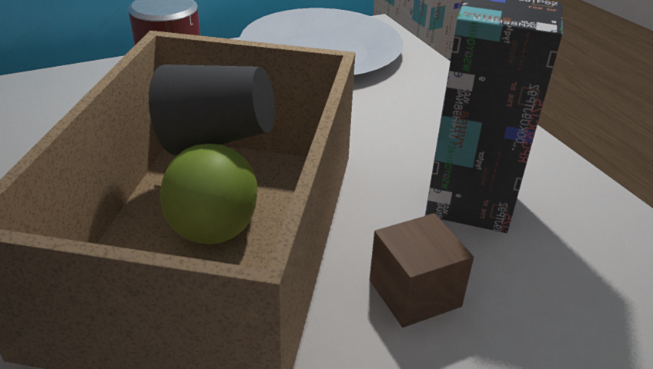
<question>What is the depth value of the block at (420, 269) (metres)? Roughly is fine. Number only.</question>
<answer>0.45</answer>
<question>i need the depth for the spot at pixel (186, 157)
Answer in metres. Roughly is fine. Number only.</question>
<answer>0.50</answer>
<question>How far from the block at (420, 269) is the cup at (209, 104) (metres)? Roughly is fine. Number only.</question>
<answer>0.21</answer>
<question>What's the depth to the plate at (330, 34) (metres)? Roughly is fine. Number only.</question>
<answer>0.89</answer>
